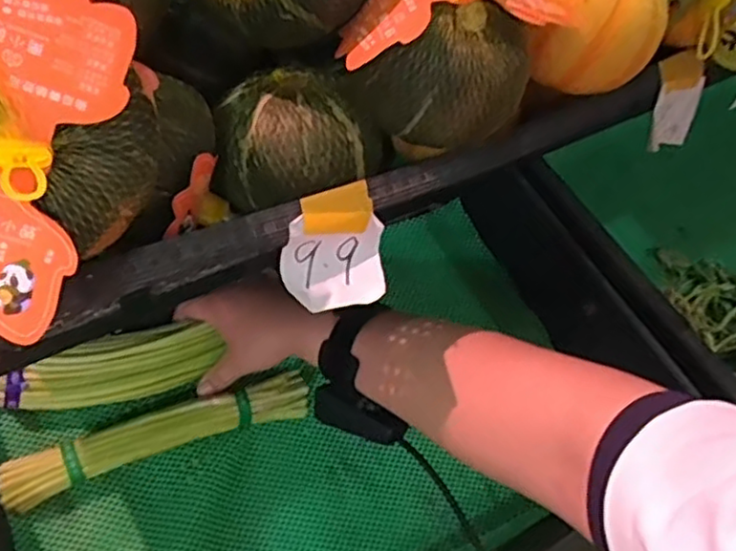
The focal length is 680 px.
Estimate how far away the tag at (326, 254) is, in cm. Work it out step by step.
Opposite edges: (334, 188), (334, 310)
Physical span ~ 6.3 cm
Span in pixels = 310 - 188 = 122 px
Distance = focal length * physical span / span in pixels = 680 * 6.3 / 122 = 35.1 cm
